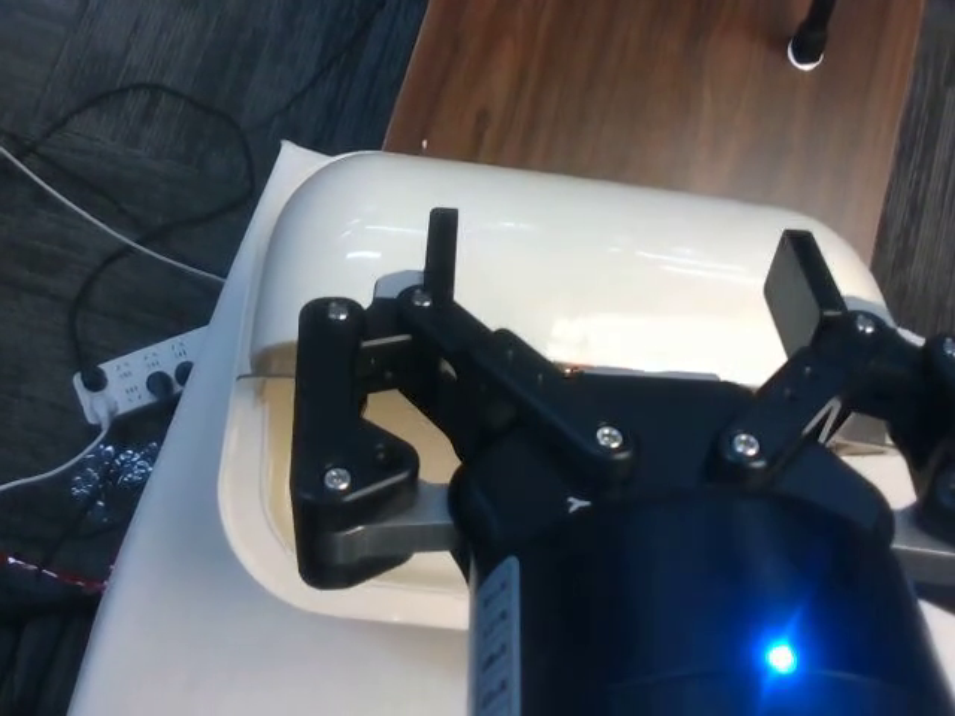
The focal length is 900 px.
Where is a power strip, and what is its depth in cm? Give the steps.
Position in the image: (143, 379)
Edge pixels: (137, 350), (156, 403)
Apparent span = √((156 - 137)² + (403 - 350)²) = 56 px
Actual span ≈ 9.3 cm
Depth = focal length × actual span / apparent span = 900 × 9.3 / 56 = 149.5 cm
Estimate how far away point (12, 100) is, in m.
1.52
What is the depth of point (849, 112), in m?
0.75
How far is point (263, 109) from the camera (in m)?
1.55
